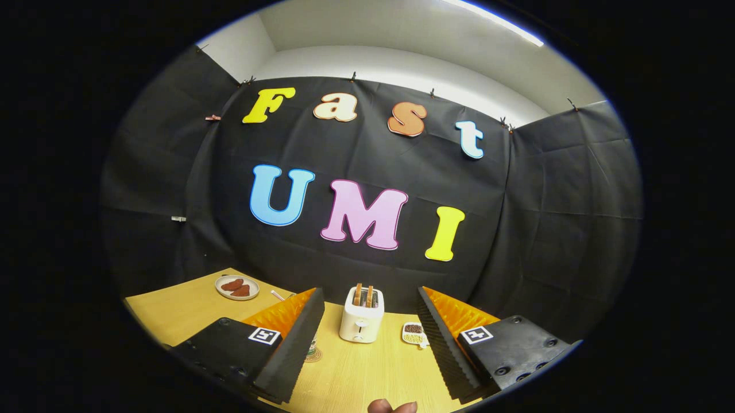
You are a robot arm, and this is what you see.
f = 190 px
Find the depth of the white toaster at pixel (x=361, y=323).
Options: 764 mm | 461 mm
461 mm
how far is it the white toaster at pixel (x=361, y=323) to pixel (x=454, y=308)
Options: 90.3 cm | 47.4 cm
47.4 cm
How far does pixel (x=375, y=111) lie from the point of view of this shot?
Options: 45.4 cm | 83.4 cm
83.4 cm
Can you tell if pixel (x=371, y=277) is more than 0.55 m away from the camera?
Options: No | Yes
Yes
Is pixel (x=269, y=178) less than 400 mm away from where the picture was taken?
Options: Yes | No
No
